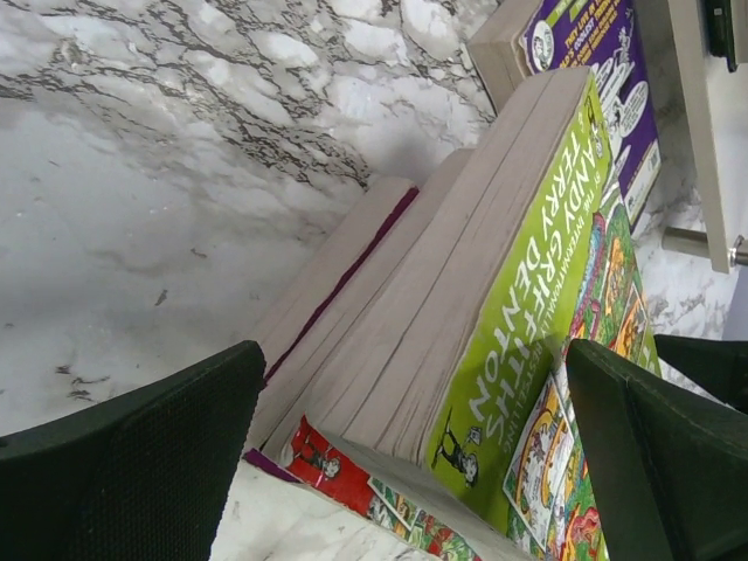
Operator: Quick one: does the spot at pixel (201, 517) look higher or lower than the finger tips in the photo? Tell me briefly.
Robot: In the photo, the spot at pixel (201, 517) appears lower than the finger tips.
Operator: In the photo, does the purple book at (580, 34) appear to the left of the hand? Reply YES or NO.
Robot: NO.
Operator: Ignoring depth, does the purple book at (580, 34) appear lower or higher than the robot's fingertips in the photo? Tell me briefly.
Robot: In the photo, the purple book at (580, 34) appears higher than the robot's fingertips.
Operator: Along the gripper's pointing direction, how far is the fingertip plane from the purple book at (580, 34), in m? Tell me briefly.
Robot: Around 0.199 m forward.
